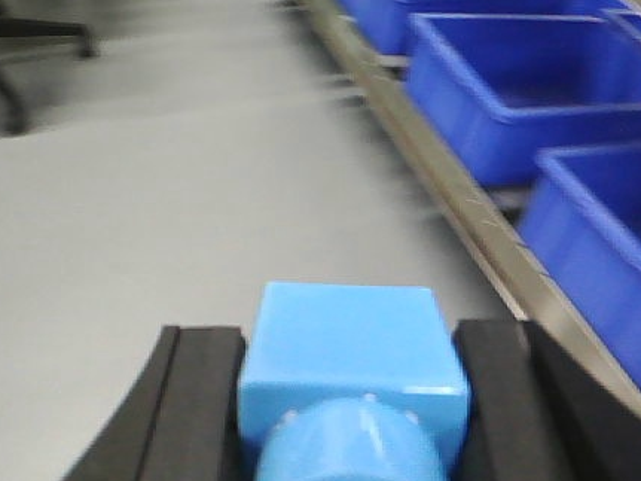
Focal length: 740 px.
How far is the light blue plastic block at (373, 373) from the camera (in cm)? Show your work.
True size ~ 3.0 cm
Endpoints: (244, 365), (464, 379)
Apparent size = sqrt((464 - 244)**2 + (379 - 365)**2) = 220 px
Distance = focal length * true size / apparent size = 740 * 3.0 / 220 = 10.1 cm
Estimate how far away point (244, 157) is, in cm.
189.3
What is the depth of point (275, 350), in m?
0.104
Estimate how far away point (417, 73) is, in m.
1.328
